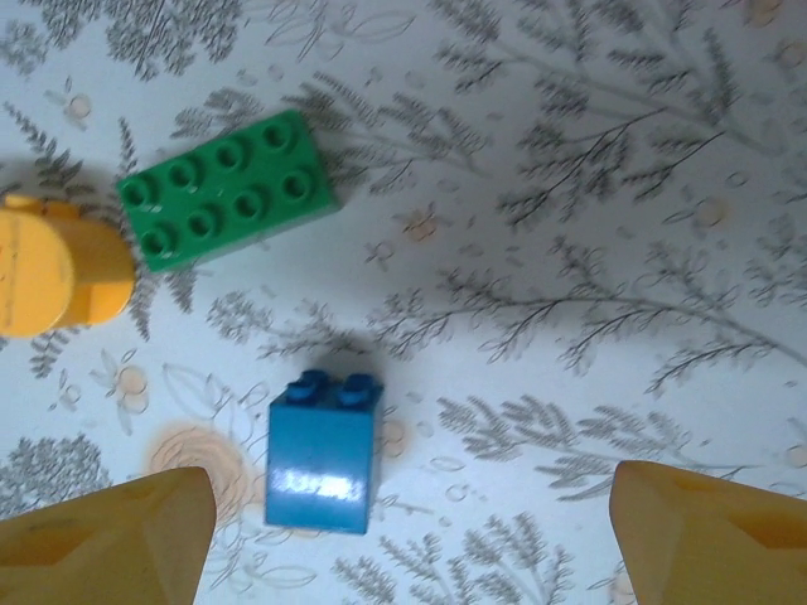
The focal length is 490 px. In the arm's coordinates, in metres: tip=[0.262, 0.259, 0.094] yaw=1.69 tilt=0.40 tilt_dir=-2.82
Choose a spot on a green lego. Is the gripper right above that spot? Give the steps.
Green lego: pixel (254, 182)
Where the gripper would land: (430, 393)
Offset right in the image ≈ -0.052 m
Offset up in the image ≈ 0.071 m
Image right, in the arm's axes = (cos(yaw), sin(yaw)) = (cos(1.69), sin(1.69)) = (-0.119, 0.993)
Image up, in the arm's axes = (-sin(yaw), cos(yaw)) = (-0.993, -0.119)
Move = offset right * image right + offset up * image up = -0.052 * (-0.119, 0.993) + 0.071 * (-0.993, -0.119) = (-0.064, -0.060) m
Target = tip + move = (0.262, 0.259) + (-0.064, -0.060) = (0.198, 0.199) m
Length of the move = sqrt((-0.064)^2 + (-0.060)^2) = 0.088 m
Lined up (within 0.02 m)? 0.088 >= 0.02, so no
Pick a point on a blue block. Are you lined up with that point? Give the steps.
Blue block: pixel (323, 419)
Where the gripper would land: (430, 393)
Offset right in the image ≈ -0.030 m
Offset up in the image ≈ -0.001 m
Image right, in the arm's axes = (cos(yaw), sin(yaw)) = (cos(1.69), sin(1.69)) = (-0.119, 0.993)
Image up, in the arm's axes = (-sin(yaw), cos(yaw)) = (-0.993, -0.119)
Move = offset right * image right + offset up * image up = -0.030 * (-0.119, 0.993) + (-0.001) * (-0.993, -0.119) = (0.005, -0.030) m
Target = tip + move = (0.262, 0.259) + (0.005, -0.030) = (0.267, 0.229) m
Length of the move = sqrt(0.005^2 + (-0.030)^2) = 0.030 m
Lined up (within 0.02 m)? 0.030 >= 0.02, so no
